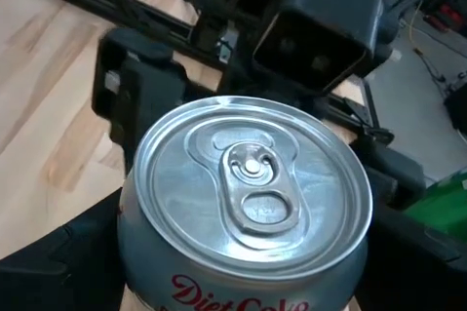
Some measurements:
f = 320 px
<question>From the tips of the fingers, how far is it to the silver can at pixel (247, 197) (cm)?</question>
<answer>Around 4 centimetres, I'd say.</answer>
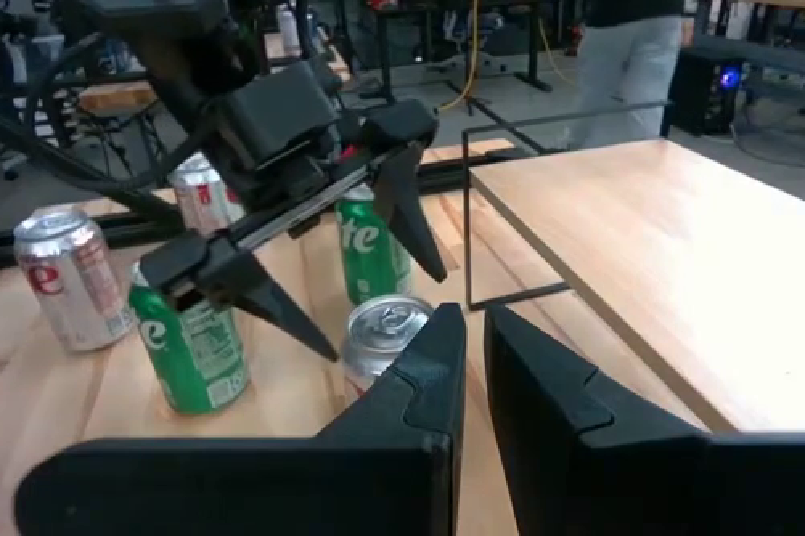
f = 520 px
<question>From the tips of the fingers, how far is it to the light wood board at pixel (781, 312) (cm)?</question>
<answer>Around 22 centimetres, I'd say.</answer>
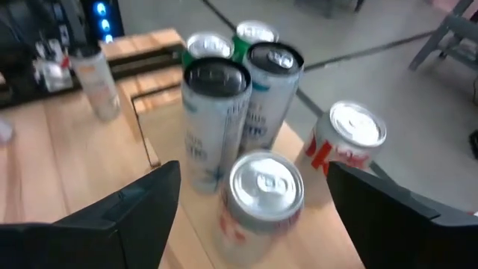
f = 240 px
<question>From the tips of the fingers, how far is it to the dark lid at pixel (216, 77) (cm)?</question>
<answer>Around 10 centimetres, I'd say.</answer>
